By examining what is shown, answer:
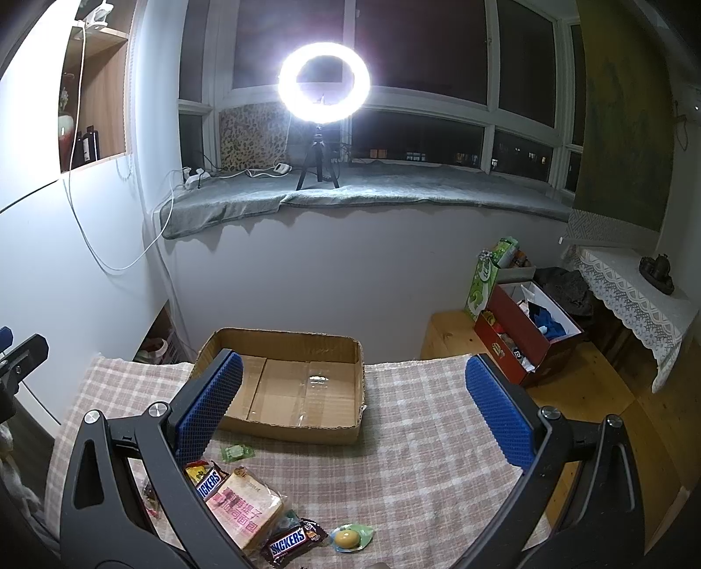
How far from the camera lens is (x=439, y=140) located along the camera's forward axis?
1.381m

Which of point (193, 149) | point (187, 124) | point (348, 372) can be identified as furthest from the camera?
point (193, 149)

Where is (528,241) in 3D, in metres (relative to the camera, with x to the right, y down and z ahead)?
(0.685, -0.136, 0.879)

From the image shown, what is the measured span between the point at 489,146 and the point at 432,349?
1.311m

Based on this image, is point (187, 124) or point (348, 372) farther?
point (187, 124)

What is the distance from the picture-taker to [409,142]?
1377 millimetres

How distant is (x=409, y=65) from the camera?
1152 millimetres

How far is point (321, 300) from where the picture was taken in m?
0.890

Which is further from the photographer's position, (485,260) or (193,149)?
(193,149)

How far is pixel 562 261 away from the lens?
950 millimetres

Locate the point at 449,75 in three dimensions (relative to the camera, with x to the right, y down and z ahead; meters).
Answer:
(0.576, -1.186, 1.189)

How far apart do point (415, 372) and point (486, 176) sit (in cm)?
132.9

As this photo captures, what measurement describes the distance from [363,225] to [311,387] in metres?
0.503

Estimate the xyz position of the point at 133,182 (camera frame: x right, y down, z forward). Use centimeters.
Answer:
(-64.4, -27.9, 56.9)

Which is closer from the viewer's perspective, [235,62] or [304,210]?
[304,210]

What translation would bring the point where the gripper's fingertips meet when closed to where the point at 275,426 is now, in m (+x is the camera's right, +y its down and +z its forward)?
(-0.097, 0.153, 0.164)

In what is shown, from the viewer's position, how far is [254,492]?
8.90 inches

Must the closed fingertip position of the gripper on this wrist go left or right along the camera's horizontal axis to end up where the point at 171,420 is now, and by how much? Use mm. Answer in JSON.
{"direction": "left", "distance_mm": 57}

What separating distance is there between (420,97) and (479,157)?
539mm

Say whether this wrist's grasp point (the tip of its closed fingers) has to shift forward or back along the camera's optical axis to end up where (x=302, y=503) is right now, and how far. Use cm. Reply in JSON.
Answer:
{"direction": "forward", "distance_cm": 11.8}

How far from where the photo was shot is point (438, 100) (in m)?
1.249

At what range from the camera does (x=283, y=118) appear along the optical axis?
3.795 ft

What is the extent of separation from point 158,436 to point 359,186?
831 millimetres

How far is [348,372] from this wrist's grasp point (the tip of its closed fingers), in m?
0.334

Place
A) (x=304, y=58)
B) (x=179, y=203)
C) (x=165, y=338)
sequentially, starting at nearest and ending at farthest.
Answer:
1. (x=304, y=58)
2. (x=179, y=203)
3. (x=165, y=338)

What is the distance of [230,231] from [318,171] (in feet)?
1.115

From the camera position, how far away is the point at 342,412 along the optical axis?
37.3cm
